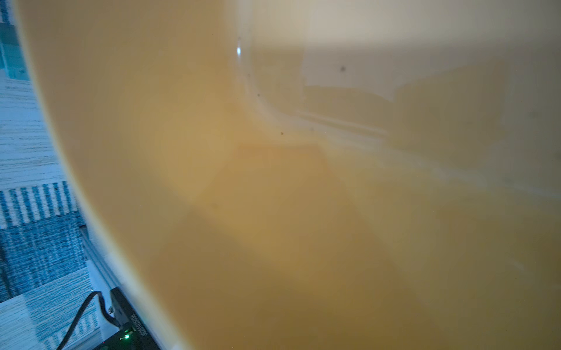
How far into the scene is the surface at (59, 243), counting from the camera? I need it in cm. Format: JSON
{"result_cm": 44.4}
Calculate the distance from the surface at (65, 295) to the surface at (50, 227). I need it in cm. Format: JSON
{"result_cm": 17.2}
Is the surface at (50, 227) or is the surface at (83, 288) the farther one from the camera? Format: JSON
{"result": "surface at (83, 288)"}
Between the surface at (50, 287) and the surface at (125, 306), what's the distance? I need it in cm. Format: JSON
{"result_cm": 33.6}
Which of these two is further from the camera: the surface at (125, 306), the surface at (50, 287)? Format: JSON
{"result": "surface at (50, 287)"}
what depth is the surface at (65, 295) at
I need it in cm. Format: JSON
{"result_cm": 47.4}
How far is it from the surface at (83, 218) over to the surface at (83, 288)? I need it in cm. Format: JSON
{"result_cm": 17.8}
